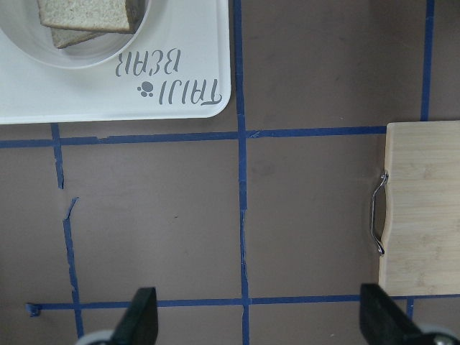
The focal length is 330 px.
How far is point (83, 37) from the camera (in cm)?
40.2
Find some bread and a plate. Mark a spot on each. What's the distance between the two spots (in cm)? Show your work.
Bread: at (104, 16), depth: about 38.0 cm
Plate: at (19, 21), depth: about 41.3 cm
Difference in the image plane: about 12.0 cm
Depth difference = 41.3 - 38.0 = 3.3 cm
Straight-line distance = sqrt(difference in the image plane^2 + depth difference^2) = sqrt(12.0^2 + 3.3^2) = 12.4 cm
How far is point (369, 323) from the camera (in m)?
0.14
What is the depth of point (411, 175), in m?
0.43
